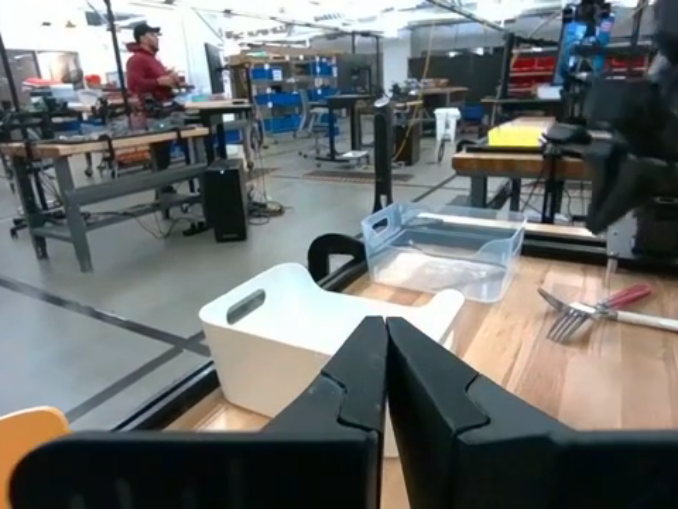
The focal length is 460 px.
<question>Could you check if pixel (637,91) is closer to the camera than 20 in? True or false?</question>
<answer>True.</answer>
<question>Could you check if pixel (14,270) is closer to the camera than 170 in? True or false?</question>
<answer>True.</answer>
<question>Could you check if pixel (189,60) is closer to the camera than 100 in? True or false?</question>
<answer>False.</answer>
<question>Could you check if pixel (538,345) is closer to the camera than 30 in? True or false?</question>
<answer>True.</answer>
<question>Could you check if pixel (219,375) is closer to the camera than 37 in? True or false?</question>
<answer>True.</answer>
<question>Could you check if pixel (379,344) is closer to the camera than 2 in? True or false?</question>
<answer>False.</answer>
